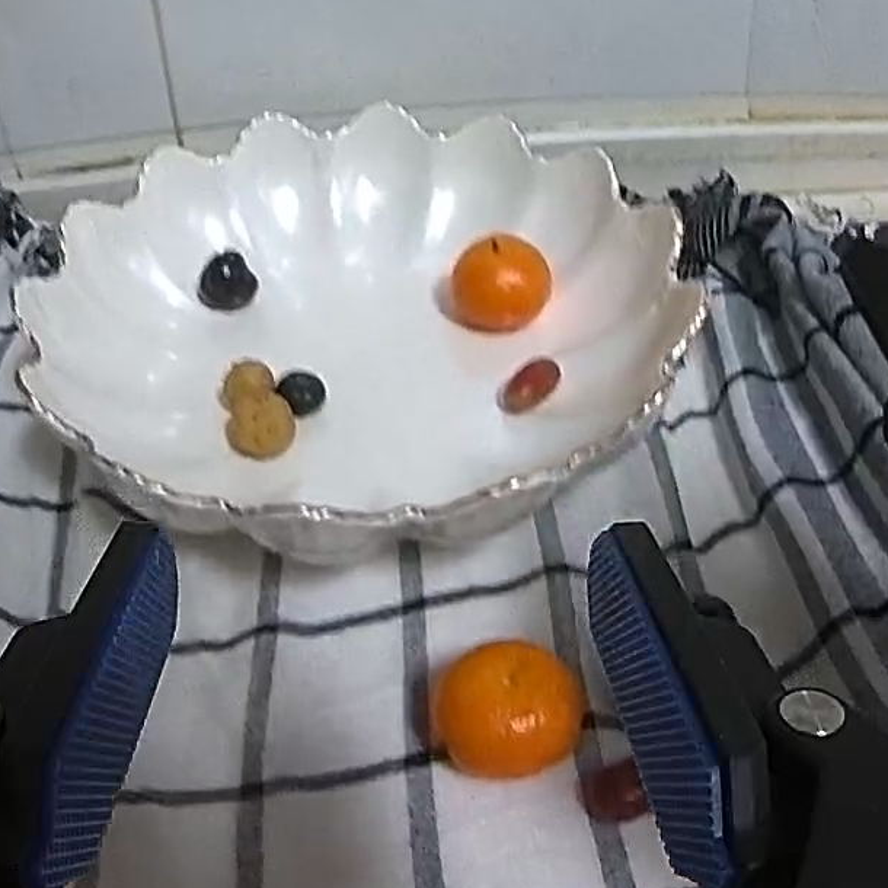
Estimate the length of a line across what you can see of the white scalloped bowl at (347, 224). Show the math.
Actual size ≈ 26.8 cm
Opposite edges: (20, 363), (705, 302)
Size in the image = √((705 − 20)² + (363 − 302)²) = 688 px
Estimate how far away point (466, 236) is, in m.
0.465
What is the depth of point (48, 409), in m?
0.303
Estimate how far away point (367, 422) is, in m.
0.375
